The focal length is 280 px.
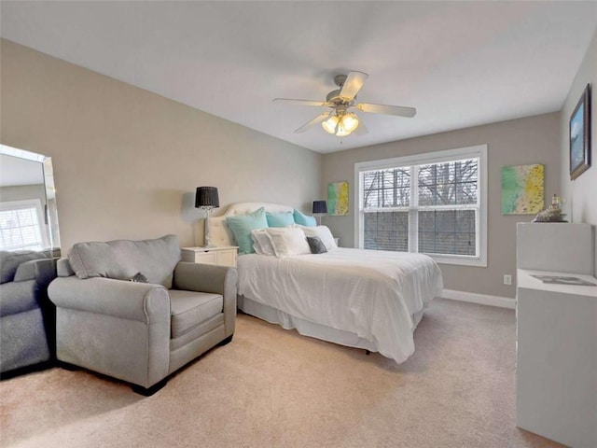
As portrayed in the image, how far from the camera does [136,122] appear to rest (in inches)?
108

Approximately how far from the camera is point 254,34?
1933mm

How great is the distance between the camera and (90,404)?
5.47 ft

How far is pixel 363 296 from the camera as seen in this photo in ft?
7.46

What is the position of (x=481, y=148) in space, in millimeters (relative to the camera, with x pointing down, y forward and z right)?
(-1024, 3779, 2500)

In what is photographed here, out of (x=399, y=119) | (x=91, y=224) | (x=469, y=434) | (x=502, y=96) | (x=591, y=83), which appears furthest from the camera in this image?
(x=399, y=119)

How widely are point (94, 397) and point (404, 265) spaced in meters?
2.50

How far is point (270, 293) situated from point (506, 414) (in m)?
1.99

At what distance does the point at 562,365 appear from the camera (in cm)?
140

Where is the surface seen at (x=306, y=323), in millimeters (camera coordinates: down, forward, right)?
(963, 2686, 77)

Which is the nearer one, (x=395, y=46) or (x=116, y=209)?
(x=395, y=46)

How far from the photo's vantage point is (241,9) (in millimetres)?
1714

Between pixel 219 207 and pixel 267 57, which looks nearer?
pixel 267 57

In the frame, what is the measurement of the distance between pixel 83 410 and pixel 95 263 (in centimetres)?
93

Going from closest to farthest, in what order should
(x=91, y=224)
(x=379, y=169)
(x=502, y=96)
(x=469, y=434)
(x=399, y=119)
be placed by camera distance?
(x=469, y=434) < (x=91, y=224) < (x=502, y=96) < (x=399, y=119) < (x=379, y=169)

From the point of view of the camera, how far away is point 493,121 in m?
3.65

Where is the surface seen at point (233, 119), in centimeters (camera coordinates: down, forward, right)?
(-137, 364, -85)

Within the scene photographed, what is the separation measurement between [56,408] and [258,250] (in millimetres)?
2030

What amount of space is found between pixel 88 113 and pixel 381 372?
325 centimetres

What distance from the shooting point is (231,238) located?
355 centimetres

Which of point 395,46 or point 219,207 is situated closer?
point 395,46

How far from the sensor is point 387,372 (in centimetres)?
205

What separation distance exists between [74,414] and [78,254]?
3.34 ft
